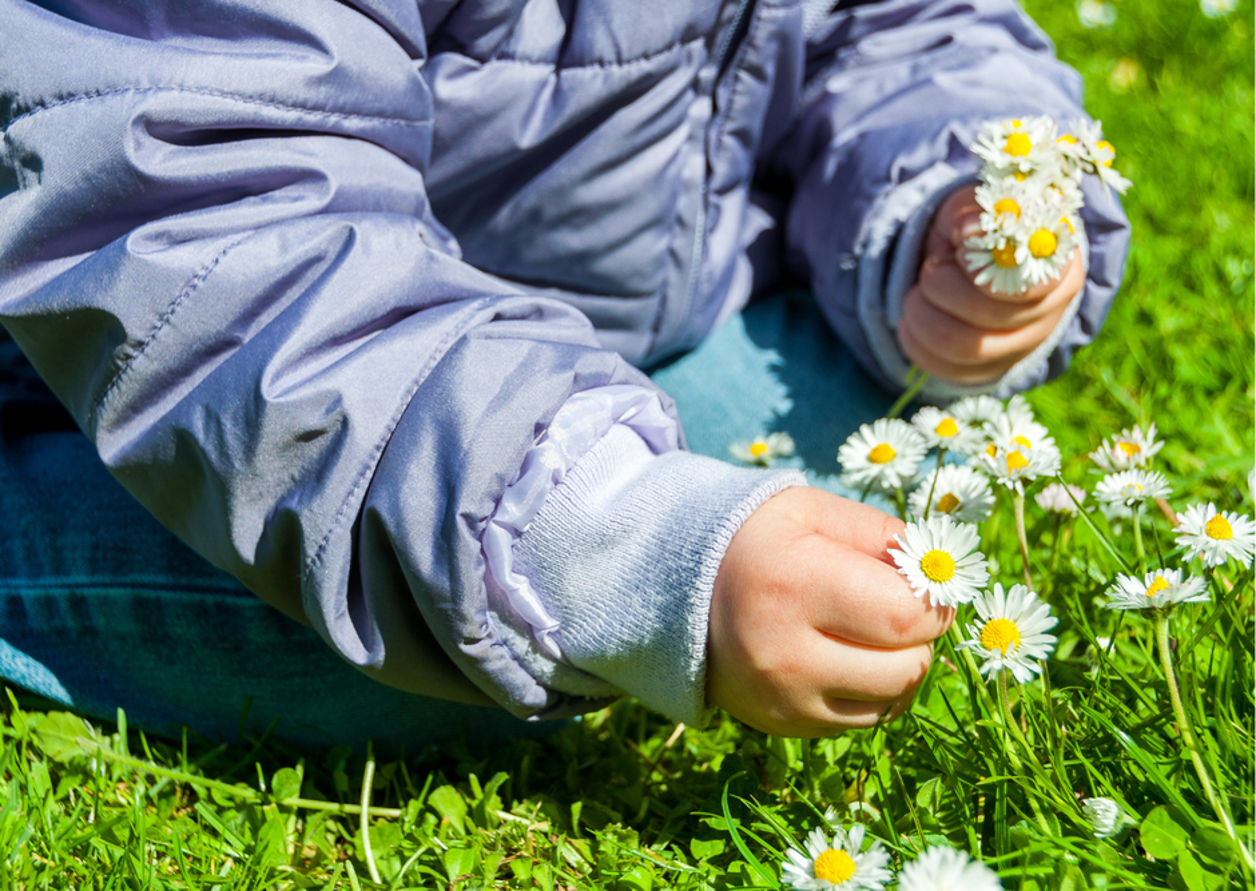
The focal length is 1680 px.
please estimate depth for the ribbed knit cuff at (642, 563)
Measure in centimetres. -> It's about 40.7 centimetres away.
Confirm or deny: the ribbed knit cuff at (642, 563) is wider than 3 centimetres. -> yes
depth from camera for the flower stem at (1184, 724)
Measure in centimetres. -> Around 37.7 centimetres.
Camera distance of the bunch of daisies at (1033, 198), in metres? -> Approximately 0.462 metres.
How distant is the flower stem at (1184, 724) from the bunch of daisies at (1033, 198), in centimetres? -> Just about 15.6 centimetres.
